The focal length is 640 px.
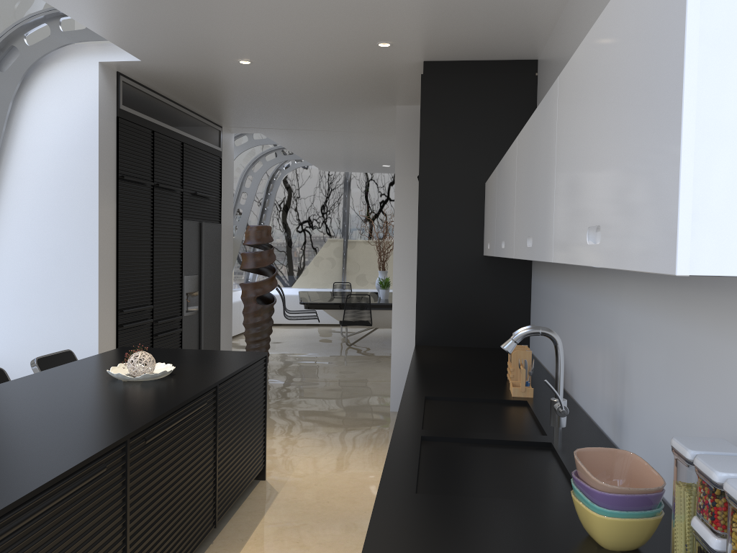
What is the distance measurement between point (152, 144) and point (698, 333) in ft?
16.4

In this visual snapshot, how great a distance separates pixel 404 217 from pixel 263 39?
2.34m

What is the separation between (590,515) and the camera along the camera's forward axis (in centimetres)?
148

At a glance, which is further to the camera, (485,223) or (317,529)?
(485,223)

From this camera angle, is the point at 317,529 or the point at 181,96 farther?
the point at 181,96

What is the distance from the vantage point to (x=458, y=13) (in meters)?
3.64

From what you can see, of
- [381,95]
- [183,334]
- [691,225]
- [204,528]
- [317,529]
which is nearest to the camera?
[691,225]

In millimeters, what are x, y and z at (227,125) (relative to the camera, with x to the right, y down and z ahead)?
(-1585, -1690, 7154)

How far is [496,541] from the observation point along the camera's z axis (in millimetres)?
1527

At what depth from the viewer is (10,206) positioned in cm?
489

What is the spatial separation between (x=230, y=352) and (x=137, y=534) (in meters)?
1.82

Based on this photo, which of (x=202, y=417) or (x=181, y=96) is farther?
(x=181, y=96)

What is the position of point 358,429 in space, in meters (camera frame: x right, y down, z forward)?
(-0.08, 1.31, 5.48)

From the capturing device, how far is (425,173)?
4587mm

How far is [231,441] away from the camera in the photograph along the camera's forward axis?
11.6 ft

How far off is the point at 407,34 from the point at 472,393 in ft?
7.52

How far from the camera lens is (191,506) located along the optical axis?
2978 mm

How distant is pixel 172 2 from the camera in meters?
3.56

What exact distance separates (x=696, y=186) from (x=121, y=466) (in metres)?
2.13

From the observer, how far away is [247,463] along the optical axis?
386cm

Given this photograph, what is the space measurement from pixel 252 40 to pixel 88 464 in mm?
3026

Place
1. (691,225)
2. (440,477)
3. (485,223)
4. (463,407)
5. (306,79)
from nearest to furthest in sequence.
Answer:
(691,225) < (440,477) < (463,407) < (485,223) < (306,79)

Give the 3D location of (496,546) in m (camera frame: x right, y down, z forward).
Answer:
(0.30, 0.63, 1.50)
